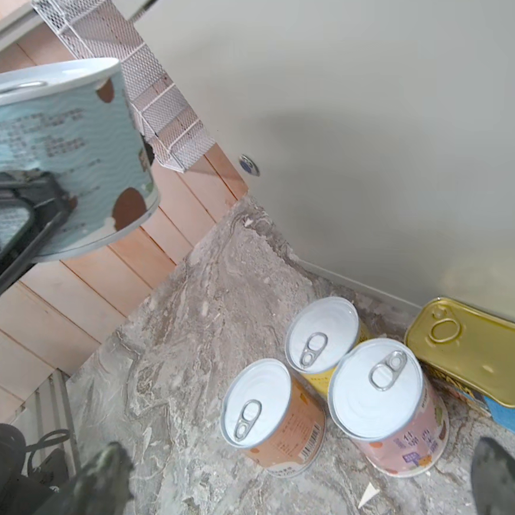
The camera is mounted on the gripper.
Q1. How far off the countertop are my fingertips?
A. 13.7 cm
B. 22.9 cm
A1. B

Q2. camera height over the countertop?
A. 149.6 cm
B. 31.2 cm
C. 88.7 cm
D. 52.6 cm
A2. B

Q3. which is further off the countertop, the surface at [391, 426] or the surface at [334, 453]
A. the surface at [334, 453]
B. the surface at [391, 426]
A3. B

